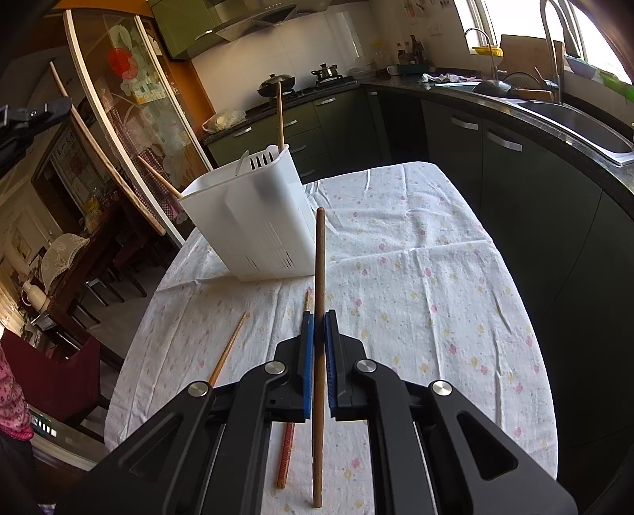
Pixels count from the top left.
What's the depth of pixel (304,73) in this frame? Roughly is fine.
About 1727 millimetres.
Work out how far pixel (231,76) is from the camera's viewpoint. Roughly is fine.
About 1662 millimetres.
Is pixel (202,391) less than 30 millimetres out from the lens? Answer yes or no.
No.
depth from camera for pixel (353,262)
Roughly is fine.
About 307 millimetres.
What's the distance to pixel (466,283) from the camera position? Roughly is fine.
About 233 millimetres.
Quick sanity check: pixel (445,164) more than 2000 millimetres out from the camera? Answer yes or no.
No.
Tell me the distance from the camera to pixel (479,353). Roughly is fine.
About 176 millimetres.
So how far is pixel (353,262) from pixel (479,353)? Roughly is fine.
About 187 millimetres.
